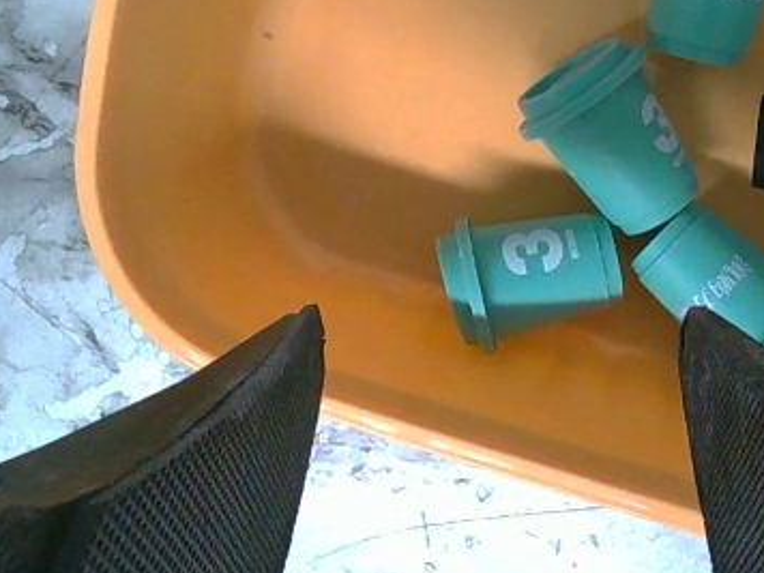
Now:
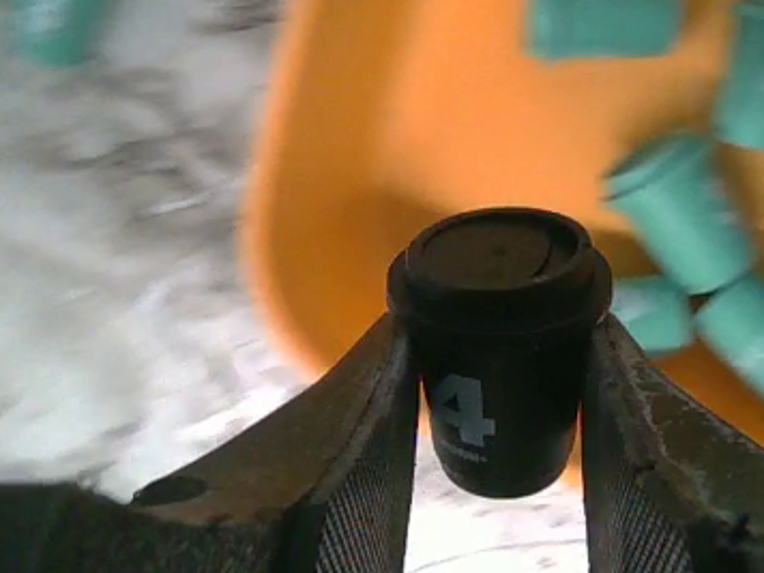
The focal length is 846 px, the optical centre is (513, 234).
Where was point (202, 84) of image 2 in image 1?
[47, 2]
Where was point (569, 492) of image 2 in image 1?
[495, 462]
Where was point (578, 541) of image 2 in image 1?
[505, 517]
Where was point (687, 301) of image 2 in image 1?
[624, 242]
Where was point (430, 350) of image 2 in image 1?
moved
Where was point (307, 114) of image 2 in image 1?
[154, 27]
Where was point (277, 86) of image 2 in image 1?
out of view
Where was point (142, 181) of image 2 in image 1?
out of view
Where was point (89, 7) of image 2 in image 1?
out of view
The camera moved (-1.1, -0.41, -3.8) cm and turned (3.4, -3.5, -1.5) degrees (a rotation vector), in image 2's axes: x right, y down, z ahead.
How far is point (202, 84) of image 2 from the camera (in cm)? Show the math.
Match in image 1: (47, 2)
Lens distortion: small
Corrected for the turn = (47, 2) rotated by (-3.4, 3.5, 1.5) degrees = (124, 50)
Shift in x = 124 - 202 = -78 px
Pixels from centre = 124 - 513 = -389 px
Depth = (focal length · move right - pixels from centre · move ahead) / shift = (846 · (-1.1) - (-389) · (-3.8)) / (-78) = (-930.6 - 1478.2) / (-78) = -2408.8 / (-78) = 30.9 cm
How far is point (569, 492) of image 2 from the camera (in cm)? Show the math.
Match in image 1: (495, 462)
Lens distortion: small
Corrected for the turn = (495, 462) rotated by (-3.4, 3.5, 1.5) degrees = (540, 517)
Shift in x = 540 - 569 = -29 px
Pixels from centre = 540 - 513 = 27 px
Depth = (focal length · move right - pixels from centre · move ahead) / shift = (846 · (-1.1) - 27 · (-3.8)) / (-29) = (-930.6 - (-102.6)) / (-29) = -828 / (-29) = 28.6 cm
